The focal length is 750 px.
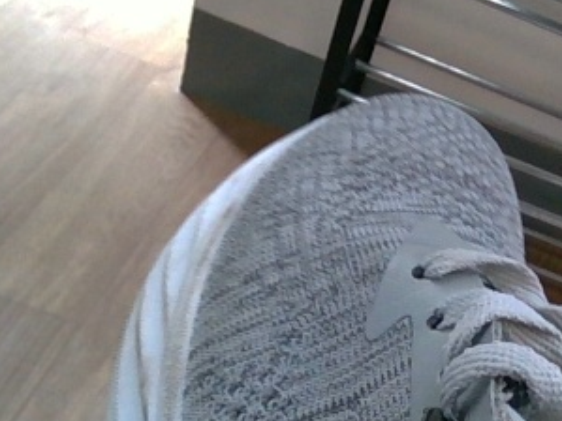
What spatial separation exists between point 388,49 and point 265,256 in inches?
29.15

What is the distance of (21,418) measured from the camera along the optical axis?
630 mm

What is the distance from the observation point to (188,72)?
0.973 meters

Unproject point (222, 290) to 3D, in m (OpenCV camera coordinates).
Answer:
(-0.011, 0.015, 0.147)

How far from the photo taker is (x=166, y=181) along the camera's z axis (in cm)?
84.9

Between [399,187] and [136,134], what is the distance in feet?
2.485

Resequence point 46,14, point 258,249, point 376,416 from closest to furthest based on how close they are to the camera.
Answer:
point 376,416
point 258,249
point 46,14

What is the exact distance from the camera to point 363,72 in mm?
758

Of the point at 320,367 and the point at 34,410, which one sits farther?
the point at 34,410

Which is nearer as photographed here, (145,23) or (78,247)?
(78,247)

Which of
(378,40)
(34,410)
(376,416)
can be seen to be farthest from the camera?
(378,40)

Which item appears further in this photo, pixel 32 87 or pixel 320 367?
pixel 32 87

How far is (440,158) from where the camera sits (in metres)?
0.174

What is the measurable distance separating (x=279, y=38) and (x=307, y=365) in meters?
0.807

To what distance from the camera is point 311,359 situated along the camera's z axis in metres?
0.130

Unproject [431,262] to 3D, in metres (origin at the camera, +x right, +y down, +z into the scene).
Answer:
(0.028, 0.009, 0.135)

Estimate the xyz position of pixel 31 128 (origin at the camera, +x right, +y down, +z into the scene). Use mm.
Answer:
(-265, -87, 870)

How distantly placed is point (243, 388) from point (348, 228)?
41mm

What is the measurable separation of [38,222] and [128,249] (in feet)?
0.292

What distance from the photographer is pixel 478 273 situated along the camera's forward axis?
0.126 m

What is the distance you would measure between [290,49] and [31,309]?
1.349 feet

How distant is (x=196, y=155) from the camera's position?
88.7 centimetres

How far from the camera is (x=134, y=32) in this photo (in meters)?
1.032
